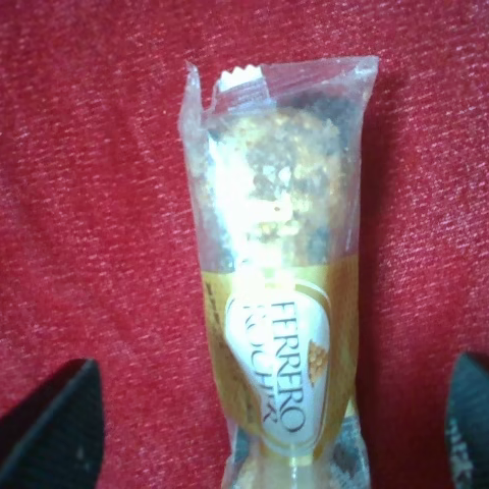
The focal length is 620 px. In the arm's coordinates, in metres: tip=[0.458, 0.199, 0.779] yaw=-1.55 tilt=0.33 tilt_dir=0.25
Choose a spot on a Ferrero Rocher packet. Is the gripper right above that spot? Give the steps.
Ferrero Rocher packet: at (279, 286)
Going straight down, the gripper lands at: (273, 380)
Gap right in the image ~ 0.001 m
Gap up in the image ~ 0.021 m
Image right, in the arm's axes = (cos(yaw), sin(yaw)) = (cos(-1.55), sin(-1.55)) = (0.021, -1.000)
Image up, in the arm's axes = (-sin(yaw), cos(yaw)) = (1.000, 0.021)
Move = gap right * image right + gap up * image up = 0.001 * (0.021, -1.000) + 0.021 * (1.000, 0.021) = (0.021, -0.001) m
Target = tip + move = (0.458, 0.199) + (0.021, -0.001) = (0.479, 0.198) m
Distance to move = sqrt(0.021**2 + (-0.001)**2) = 0.021 m
Lined up (within 0.02 m)? 0.021 >= 0.02, so no
